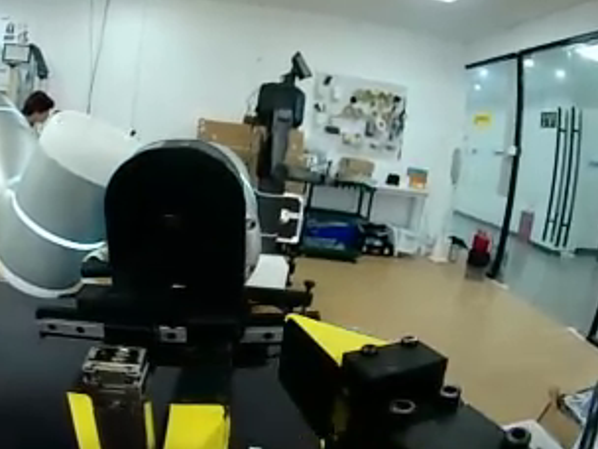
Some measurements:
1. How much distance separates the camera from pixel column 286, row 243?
345.8 centimeters.
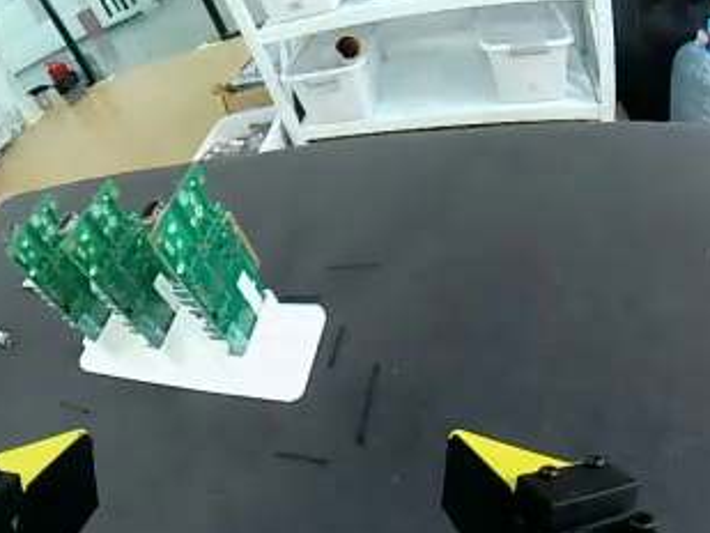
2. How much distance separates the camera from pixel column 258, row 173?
52.0 centimeters.
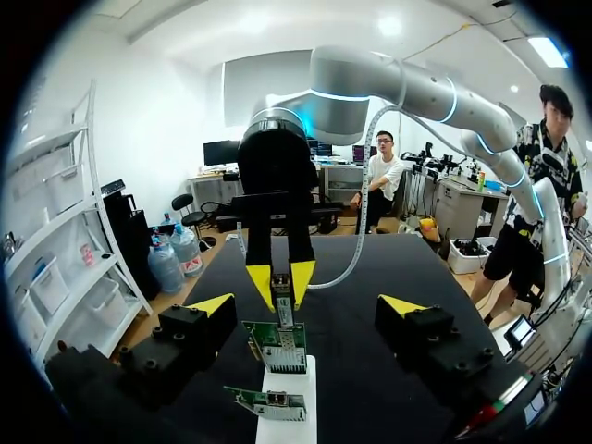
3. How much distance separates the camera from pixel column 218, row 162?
257.8 centimeters.
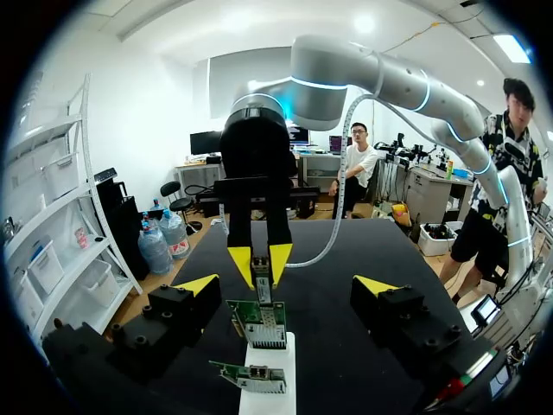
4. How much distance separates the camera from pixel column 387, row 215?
168.2 centimeters.
